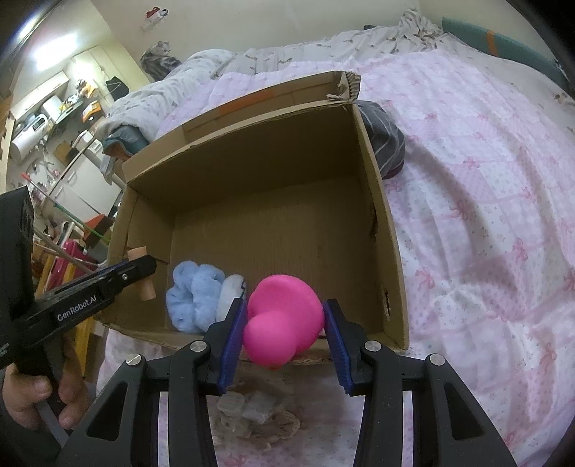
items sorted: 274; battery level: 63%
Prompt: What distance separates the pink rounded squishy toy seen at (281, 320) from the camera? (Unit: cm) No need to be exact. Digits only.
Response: 10

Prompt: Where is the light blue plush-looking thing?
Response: Inside the open box

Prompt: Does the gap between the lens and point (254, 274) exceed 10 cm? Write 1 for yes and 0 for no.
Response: 1

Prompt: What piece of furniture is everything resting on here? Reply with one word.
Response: Bed

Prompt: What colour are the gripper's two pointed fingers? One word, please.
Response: Black

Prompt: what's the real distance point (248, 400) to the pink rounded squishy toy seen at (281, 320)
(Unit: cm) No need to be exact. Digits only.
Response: 11

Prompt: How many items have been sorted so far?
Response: 274 items have been sorted so far.

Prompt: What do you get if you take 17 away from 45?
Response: It leaves 28

